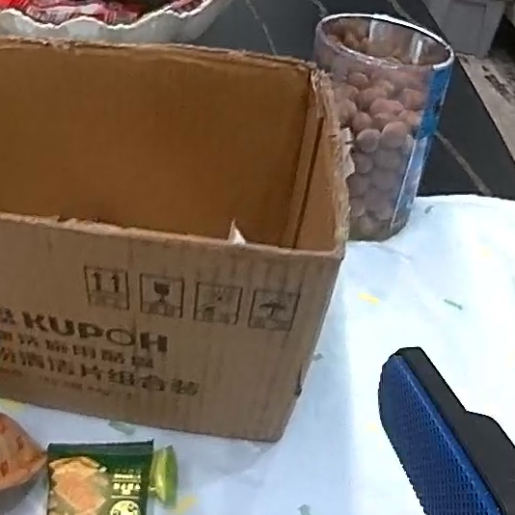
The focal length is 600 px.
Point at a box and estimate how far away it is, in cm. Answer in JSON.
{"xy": [135, 265], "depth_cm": 21.9}
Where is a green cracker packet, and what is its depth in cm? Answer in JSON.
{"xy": [97, 483], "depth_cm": 26.0}
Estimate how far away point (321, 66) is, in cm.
38.7
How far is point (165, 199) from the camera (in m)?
0.388
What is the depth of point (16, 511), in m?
0.264
